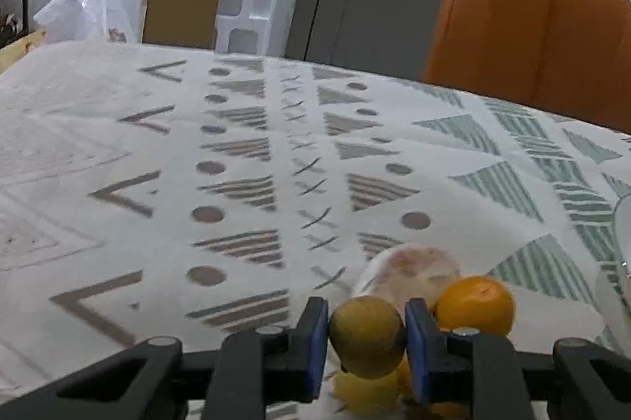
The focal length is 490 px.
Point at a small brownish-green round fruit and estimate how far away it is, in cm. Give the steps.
Position in the image: (365, 325)
Edge pixels: (350, 299), (387, 374)
Apparent size = √((387 - 350)² + (374 - 299)²) = 84 px
Real size ≈ 2.4 cm
Distance from the camera = focal length × real size / apparent size = 490 × 2.4 / 84 = 14.0 cm
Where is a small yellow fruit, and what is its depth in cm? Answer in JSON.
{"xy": [369, 397], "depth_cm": 18.8}
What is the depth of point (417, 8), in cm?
161.1
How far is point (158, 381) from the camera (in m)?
0.08
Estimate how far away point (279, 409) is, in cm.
19.0
